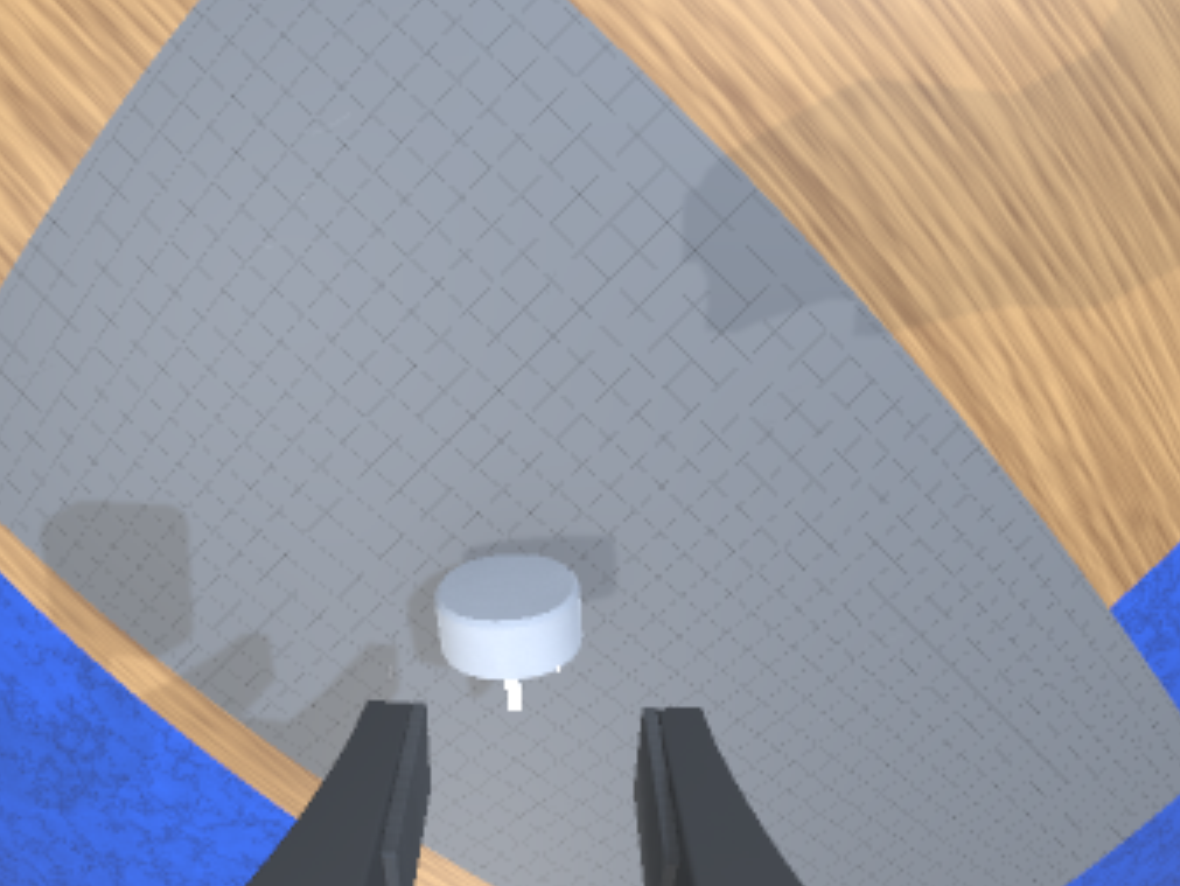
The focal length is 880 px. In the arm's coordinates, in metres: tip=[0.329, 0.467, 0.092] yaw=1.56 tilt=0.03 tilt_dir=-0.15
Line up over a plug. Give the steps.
Plug: at (509, 618)
Where the gripper would land: (543, 407)
Gap right in the image ≈ -0.007 m
Gap up in the image ≈ -0.051 m
Image right, in the arm's axes = (cos(yaw), sin(yaw)) = (cos(1.56), sin(1.56)) = (0.011, 1.000)
Image up, in the arm's axes = (-sin(yaw), cos(yaw)) = (-1.000, 0.011)
Move = gap right · image right + gap up · image up = -0.007 · (0.011, 1.000) + (-0.051) · (-1.000, 0.011) = (0.051, -0.008) m
New position = tip + move = (0.329, 0.467) + (0.051, -0.008) = (0.380, 0.459) m
Length of the move = √(0.051² + (-0.008)²) = 0.052 m
Lined up already (within 0.02 m)? 0.052 ≥ 0.02, so no
